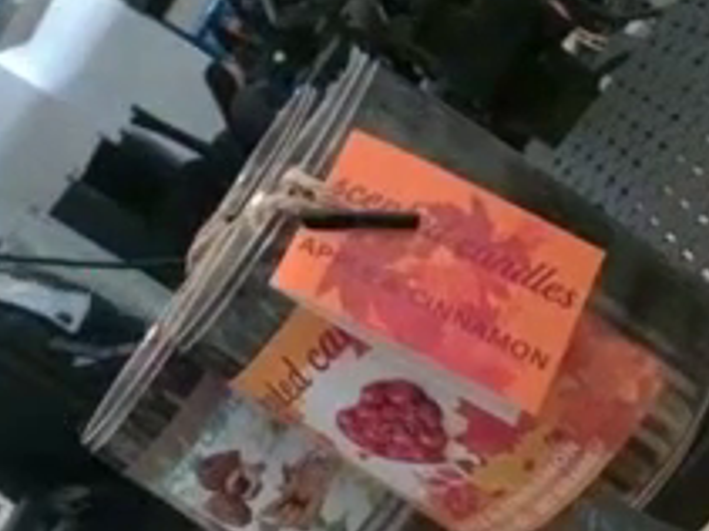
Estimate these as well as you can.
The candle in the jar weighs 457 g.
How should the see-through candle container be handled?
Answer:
Grip it gently but securely around its body, because it could break if dropped or squeezed too hard.
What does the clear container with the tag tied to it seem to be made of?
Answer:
It seems to be made of clear glass.
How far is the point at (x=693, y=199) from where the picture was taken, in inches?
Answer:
Maybe 11.3 inches.
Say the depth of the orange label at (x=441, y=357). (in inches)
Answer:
It's roughly 7.9 inches from the lens.
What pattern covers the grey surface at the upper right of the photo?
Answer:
Rows of small holes or dots
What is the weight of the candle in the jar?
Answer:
The candle weighs 457 g.
